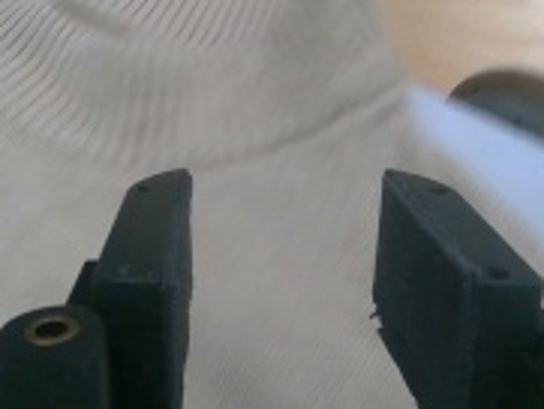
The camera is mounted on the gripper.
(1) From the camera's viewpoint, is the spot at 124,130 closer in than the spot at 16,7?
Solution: Yes
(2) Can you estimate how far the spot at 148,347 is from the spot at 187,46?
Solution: Approx. 15.5 centimeters
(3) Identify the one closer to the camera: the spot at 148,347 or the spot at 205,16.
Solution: The spot at 148,347
